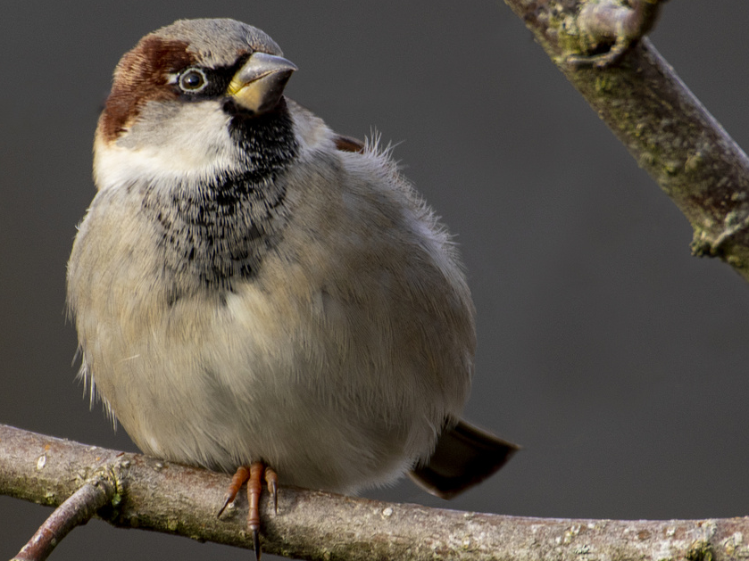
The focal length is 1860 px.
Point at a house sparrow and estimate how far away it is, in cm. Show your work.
Position in the image: (268, 284)
Edges: (120, 63), (438, 494)
Size in pixels = √((438 − 120)² + (494 − 63)²) = 536 px
True size ≈ 9.5 cm
Distance from the camera = focal length × true size / size in pixels = 1860 × 9.5 / 536 = 33.0 cm
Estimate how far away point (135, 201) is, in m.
0.331
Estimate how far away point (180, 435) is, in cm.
32.6
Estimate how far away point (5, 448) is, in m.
0.298
